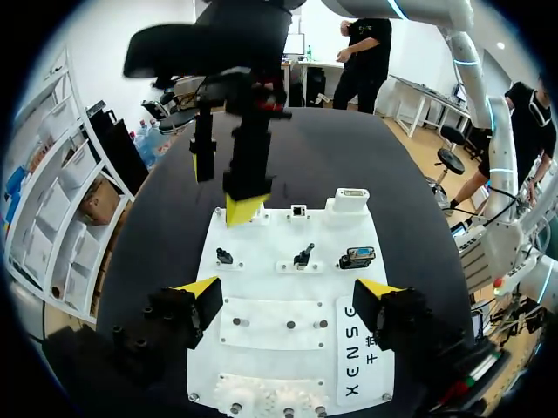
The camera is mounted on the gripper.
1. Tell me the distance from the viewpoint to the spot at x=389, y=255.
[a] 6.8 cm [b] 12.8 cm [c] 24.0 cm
[c] 24.0 cm
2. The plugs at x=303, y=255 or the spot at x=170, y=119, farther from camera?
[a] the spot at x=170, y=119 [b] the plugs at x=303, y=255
[a] the spot at x=170, y=119
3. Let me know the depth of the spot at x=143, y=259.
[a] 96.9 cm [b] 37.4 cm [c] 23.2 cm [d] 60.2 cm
[c] 23.2 cm
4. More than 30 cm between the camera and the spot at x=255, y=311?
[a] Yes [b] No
[b] No
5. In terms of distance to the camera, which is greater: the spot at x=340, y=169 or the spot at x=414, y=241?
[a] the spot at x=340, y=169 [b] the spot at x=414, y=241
[a] the spot at x=340, y=169
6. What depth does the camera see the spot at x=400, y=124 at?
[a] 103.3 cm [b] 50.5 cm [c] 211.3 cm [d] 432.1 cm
[c] 211.3 cm
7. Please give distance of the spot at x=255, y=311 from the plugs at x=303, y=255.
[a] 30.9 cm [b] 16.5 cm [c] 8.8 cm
[c] 8.8 cm
